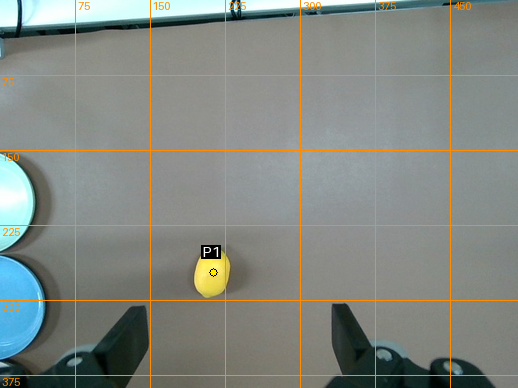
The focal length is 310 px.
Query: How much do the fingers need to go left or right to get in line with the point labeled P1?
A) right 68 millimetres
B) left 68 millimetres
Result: B
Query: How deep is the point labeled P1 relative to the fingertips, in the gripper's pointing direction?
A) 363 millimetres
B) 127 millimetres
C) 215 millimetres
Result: A
